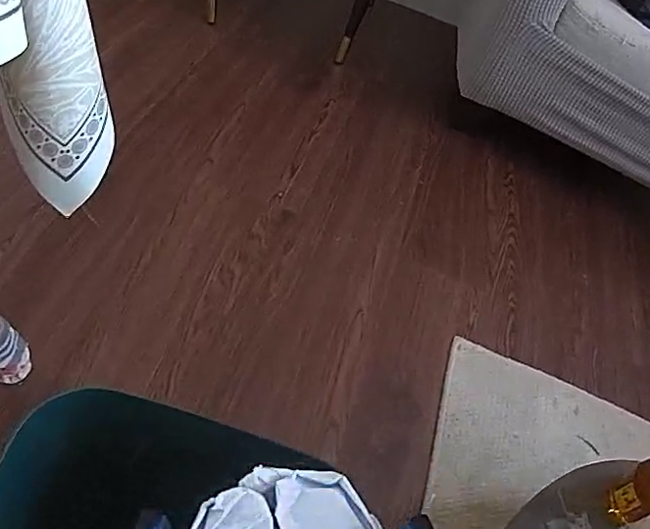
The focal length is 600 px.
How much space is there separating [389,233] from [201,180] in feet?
0.966

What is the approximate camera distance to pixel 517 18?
0.918m

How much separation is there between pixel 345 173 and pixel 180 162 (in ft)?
0.871

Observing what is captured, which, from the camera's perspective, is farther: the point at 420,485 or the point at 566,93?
the point at 566,93

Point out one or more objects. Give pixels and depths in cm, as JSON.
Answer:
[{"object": "beige rug", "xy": [495, 432], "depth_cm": 72.9}]

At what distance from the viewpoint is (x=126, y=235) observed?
790 millimetres

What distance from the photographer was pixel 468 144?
1.153 metres

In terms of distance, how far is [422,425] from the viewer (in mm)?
708

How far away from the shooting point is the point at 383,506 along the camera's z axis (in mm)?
626

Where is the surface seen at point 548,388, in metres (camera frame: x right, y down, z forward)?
(0.319, 0.165, 0.802)

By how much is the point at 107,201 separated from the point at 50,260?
5.19 inches

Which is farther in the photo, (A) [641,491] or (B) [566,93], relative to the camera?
(B) [566,93]

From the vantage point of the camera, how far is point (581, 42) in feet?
2.966

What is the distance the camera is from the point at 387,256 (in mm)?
882

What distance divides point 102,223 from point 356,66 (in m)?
0.692

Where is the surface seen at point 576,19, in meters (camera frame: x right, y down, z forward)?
(0.418, -0.423, 0.888)

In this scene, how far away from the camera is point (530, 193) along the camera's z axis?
3.632 feet

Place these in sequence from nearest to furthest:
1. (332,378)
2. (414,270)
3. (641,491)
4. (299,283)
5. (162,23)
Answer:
(641,491), (332,378), (299,283), (414,270), (162,23)
